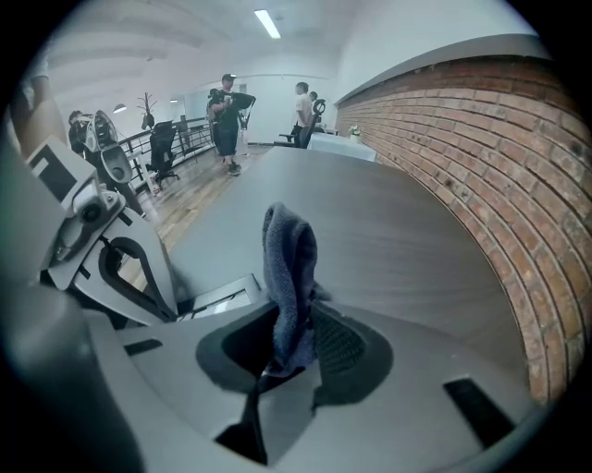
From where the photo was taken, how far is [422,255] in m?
0.213

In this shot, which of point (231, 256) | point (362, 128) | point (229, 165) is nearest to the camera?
point (231, 256)

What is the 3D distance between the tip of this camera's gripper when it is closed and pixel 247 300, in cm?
5.7

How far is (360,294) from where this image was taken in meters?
0.161

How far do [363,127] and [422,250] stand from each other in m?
1.793

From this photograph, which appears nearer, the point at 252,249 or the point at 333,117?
the point at 252,249

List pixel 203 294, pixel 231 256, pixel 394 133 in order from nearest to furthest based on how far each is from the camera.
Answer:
pixel 203 294, pixel 231 256, pixel 394 133

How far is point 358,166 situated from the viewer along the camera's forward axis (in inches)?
22.09

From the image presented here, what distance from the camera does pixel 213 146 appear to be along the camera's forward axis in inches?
141.23

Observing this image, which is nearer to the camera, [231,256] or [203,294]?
[203,294]

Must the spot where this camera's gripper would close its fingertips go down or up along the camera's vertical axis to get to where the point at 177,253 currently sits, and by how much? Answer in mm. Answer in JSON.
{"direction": "up", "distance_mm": 22}

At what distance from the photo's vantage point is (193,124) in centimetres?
266.2

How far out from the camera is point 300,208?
0.925 feet

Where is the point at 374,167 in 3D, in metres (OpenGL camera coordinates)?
(0.393, 0.323, -0.596)

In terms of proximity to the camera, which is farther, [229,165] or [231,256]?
[229,165]

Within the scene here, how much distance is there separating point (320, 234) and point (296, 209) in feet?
0.259

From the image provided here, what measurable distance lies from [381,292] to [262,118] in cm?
473.0

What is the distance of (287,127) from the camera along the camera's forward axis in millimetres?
3341

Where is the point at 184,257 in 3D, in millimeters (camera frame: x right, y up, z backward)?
(-162, -36, -175)

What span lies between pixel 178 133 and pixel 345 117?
149.19 inches

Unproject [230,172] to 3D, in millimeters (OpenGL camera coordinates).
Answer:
(-1178, 1140, -2361)

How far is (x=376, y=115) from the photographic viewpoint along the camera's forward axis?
100.8 cm

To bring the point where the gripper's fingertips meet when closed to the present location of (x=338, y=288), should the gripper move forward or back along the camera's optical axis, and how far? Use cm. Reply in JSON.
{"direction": "forward", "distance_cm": 5.9}

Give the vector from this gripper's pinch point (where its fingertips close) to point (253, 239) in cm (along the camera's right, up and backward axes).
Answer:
(-5.6, 4.3, -10.6)

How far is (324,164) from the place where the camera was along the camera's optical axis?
1.682 ft

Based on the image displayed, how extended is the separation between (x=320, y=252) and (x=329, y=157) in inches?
22.95

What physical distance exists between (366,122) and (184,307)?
2.004m
